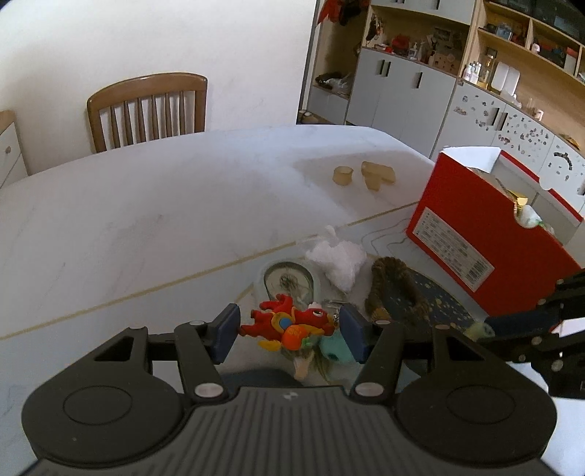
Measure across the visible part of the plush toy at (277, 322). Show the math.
True size ~ 4.5 cm
Endpoints: (250, 315), (326, 335)
Apparent size = sqrt((326 - 250)**2 + (335 - 315)**2) = 79 px
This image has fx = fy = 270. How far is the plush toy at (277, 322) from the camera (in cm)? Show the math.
Distance from the camera = focal length * true size / apparent size = 270 * 4.5 / 79 = 15.4 cm
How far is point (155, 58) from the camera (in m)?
0.75
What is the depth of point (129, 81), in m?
0.69
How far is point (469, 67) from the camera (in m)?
1.35
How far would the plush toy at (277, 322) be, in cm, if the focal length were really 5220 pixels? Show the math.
Distance from the camera = focal length * true size / apparent size = 5220 * 4.5 / 79 = 297.3 cm
